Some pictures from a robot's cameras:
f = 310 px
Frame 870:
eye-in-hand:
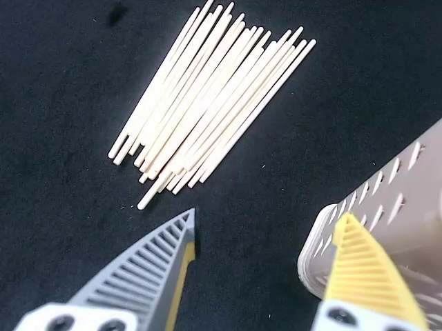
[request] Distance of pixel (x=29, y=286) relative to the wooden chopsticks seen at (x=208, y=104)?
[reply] 0.207 m
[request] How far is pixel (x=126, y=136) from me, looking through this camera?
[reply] 0.285 m
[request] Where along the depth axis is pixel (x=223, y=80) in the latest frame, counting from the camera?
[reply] 0.294 m
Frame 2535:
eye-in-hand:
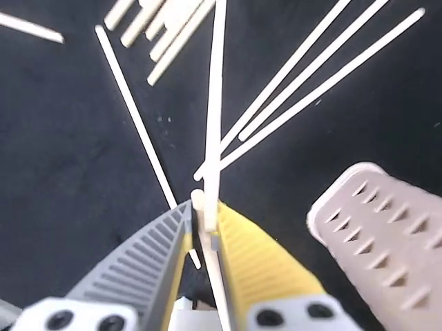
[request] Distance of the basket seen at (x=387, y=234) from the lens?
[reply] 0.176 m
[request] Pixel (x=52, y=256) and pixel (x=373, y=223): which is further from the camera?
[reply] pixel (x=52, y=256)
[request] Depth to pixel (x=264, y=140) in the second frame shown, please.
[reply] 0.242 m
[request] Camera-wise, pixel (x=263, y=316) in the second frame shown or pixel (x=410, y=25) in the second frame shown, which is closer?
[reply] pixel (x=263, y=316) in the second frame shown
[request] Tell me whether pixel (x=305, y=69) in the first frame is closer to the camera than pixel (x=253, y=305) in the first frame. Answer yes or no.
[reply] no
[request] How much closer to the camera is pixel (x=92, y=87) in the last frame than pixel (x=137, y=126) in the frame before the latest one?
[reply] 0.050 m
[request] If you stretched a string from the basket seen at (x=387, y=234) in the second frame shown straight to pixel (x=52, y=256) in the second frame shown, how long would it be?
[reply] 0.250 m
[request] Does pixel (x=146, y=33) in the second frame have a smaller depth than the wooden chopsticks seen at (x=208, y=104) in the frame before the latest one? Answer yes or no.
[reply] yes
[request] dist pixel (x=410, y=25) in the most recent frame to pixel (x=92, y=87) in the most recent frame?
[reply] 0.233 m
